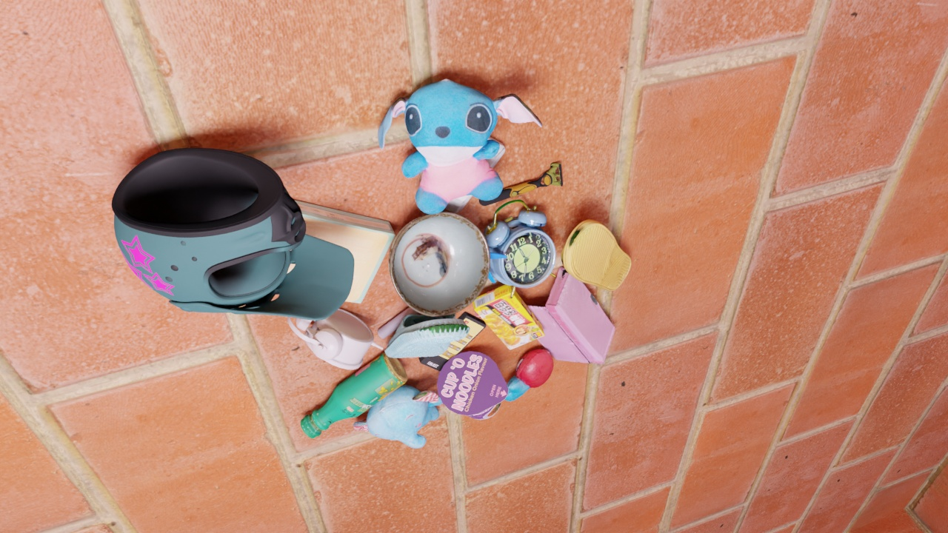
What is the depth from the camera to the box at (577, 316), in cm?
132.8
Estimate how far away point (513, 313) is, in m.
1.218
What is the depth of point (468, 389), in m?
1.246
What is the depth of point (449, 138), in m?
0.901
